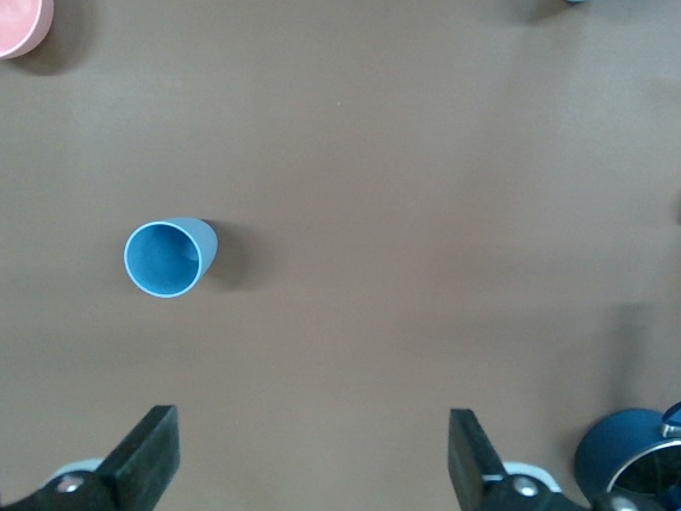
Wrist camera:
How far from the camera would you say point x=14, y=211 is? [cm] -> Approximately 56.3 centimeters
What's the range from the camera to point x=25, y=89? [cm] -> Approximately 53.3 centimeters
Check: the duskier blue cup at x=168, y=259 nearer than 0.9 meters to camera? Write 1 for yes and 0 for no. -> 1
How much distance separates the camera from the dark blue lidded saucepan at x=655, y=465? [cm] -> Approximately 53.6 centimeters
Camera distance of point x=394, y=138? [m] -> Approximately 0.537 meters
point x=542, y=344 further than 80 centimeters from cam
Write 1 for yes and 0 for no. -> 0
